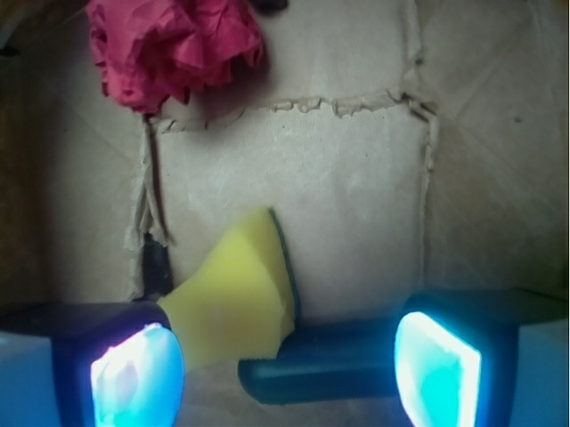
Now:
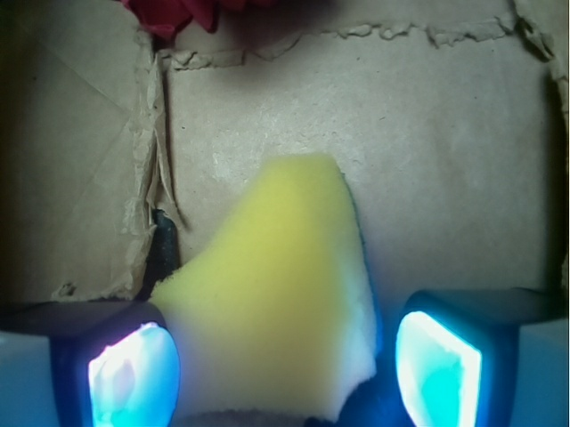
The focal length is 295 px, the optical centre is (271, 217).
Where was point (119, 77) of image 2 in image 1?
[125, 136]
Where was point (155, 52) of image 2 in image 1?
[145, 121]
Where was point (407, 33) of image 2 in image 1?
[318, 107]
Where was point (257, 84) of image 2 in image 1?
[216, 145]
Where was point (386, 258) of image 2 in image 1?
[301, 267]
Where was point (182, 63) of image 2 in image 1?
[165, 129]
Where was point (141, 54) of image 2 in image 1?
[136, 123]
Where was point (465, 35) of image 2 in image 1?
[361, 107]
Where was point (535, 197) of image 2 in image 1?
[409, 228]
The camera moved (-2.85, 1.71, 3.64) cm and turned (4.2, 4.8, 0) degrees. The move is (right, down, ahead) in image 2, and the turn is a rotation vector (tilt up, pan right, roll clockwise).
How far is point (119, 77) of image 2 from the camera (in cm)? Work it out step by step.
Same point in image 1: (125, 136)
Lens distortion: too large to triangulate
Depth ≈ 8.9 cm
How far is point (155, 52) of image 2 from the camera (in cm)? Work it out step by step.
Same point in image 1: (145, 121)
Lens distortion: too large to triangulate
Depth ≈ 8.6 cm
